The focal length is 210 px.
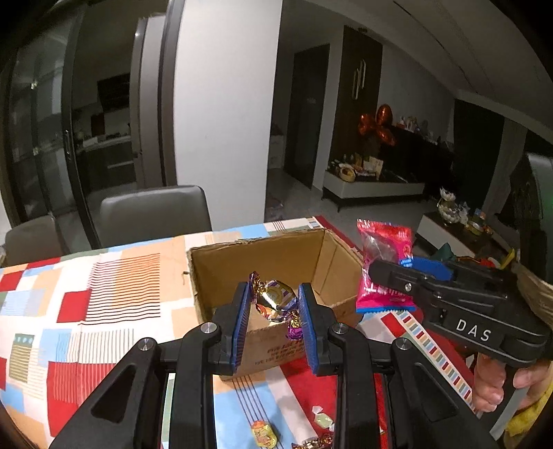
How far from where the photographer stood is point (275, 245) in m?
0.33

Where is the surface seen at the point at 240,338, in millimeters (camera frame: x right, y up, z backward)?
(-14, -43, -81)

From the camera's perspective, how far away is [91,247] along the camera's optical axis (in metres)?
1.20

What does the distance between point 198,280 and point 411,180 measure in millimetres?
3464

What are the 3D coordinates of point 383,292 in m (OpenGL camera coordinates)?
(0.083, -0.043, -0.142)

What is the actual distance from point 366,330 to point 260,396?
23.1cm

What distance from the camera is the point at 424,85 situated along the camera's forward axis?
2147 millimetres

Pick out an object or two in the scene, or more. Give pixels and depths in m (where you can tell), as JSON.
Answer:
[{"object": "patchwork tablecloth", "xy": [86, 311]}, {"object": "foil-wrapped candy", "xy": [275, 298], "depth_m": 0.119}, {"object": "box", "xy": [276, 273], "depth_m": 0.370}]

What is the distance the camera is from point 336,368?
0.213 ft

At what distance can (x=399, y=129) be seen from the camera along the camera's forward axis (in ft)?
7.60

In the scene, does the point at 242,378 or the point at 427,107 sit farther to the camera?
the point at 427,107

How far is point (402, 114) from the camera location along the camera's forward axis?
235.7 centimetres

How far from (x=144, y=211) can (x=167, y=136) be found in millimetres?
695

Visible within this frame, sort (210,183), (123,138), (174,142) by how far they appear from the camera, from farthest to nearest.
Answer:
1. (123,138)
2. (210,183)
3. (174,142)

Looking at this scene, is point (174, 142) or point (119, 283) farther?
point (174, 142)

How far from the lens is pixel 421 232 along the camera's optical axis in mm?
1713

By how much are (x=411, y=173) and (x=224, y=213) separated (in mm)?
3033

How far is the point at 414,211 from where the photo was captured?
271.2cm
